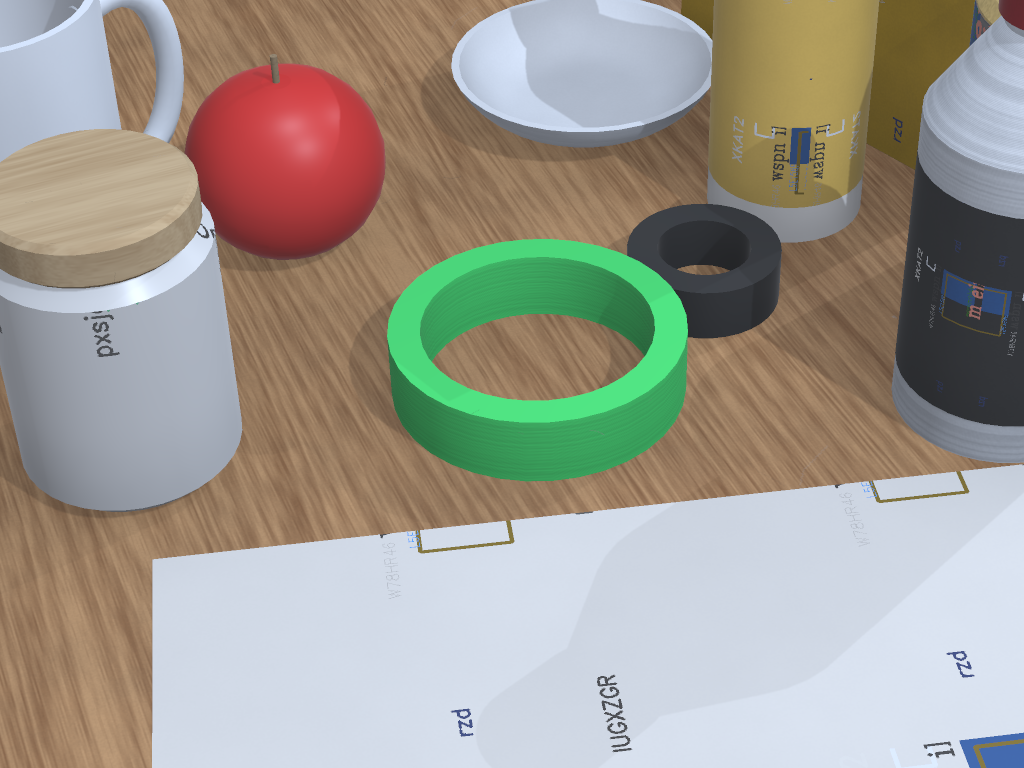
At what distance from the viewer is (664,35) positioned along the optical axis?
2.774ft

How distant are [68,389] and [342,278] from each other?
0.499 feet

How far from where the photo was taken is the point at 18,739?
23.10 inches

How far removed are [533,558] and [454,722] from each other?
6.8 cm

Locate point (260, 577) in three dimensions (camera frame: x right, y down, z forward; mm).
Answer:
(-75, 58, 633)

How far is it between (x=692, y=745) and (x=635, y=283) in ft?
0.595

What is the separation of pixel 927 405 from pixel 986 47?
11.9cm

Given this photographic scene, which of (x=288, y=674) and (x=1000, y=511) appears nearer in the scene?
(x=288, y=674)

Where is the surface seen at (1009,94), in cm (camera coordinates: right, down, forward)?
(14.0, -8.1, 59.8)

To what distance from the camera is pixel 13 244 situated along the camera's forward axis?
59.6 centimetres

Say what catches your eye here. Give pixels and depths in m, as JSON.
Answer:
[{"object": "bowl", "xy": [584, 70], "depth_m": 0.847}, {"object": "jar", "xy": [113, 321], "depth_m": 0.605}]

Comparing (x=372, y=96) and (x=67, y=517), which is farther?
(x=372, y=96)

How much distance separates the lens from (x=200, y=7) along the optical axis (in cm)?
90.4

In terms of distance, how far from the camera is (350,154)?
2.378ft

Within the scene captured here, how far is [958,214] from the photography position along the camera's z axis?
2.026 feet

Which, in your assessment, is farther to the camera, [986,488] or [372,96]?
[372,96]

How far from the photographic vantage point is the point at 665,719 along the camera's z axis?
0.585 m

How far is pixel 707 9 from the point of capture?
847 mm
